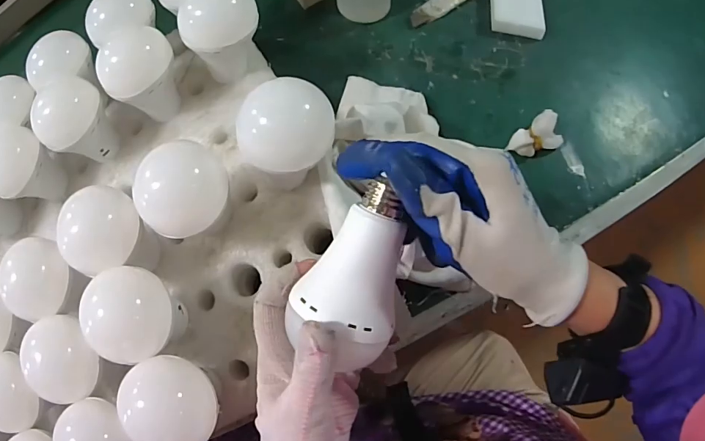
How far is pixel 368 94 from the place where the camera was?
0.45m

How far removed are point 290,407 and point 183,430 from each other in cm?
7.4

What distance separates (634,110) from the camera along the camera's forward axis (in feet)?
1.44

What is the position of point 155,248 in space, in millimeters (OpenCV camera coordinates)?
(-165, 22, 353)

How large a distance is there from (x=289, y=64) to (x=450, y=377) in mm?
389

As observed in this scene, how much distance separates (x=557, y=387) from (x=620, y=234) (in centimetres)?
122.4

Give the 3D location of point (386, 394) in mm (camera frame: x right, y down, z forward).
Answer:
(38, 184, 455)

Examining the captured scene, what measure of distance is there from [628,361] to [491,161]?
0.600 ft

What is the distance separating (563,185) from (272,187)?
0.29 meters

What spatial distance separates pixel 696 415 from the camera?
0.22 m

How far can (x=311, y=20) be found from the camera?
48.6cm

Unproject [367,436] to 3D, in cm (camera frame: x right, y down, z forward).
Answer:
(1.6, 20.6, 39.7)

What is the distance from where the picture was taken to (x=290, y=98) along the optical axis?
0.934ft

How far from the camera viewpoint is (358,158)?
0.26 m

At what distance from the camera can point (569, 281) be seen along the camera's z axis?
0.24m

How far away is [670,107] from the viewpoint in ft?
1.44

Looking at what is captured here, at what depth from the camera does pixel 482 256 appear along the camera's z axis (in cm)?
22.8
